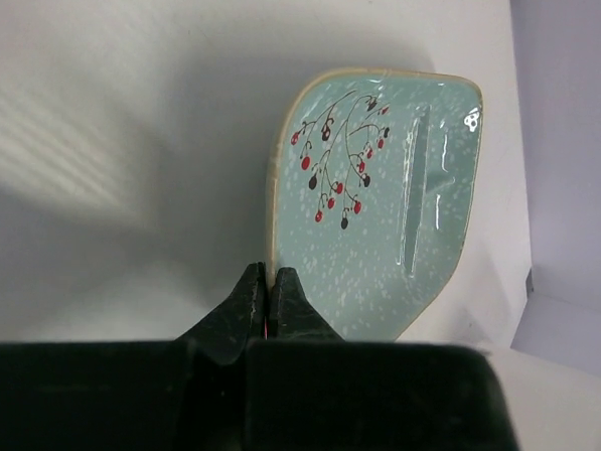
Report the depth difference of pixel column 417, row 324 with respect to pixel column 202, row 274. (in m) Roughly is fine. -> 0.21 m farther.
Compare pixel column 174, row 216 with pixel column 88, row 44: which one is closer to the camera? -> Going with pixel column 88, row 44.
Is the gap between the camera and pixel column 583, row 77 smaller than 0.7 m? (yes/no) -> yes
Can you measure pixel column 417, row 324 to pixel column 88, row 44, in m? Roughly is fine. -> 0.35 m
pixel column 340, row 219 vs pixel column 537, row 216, which is further away -> Pixel column 537, row 216 is the farther one.
need distance pixel column 583, row 77 to pixel column 340, row 219
(in m) Roughly is fine. -> Around 0.36 m, point to point.
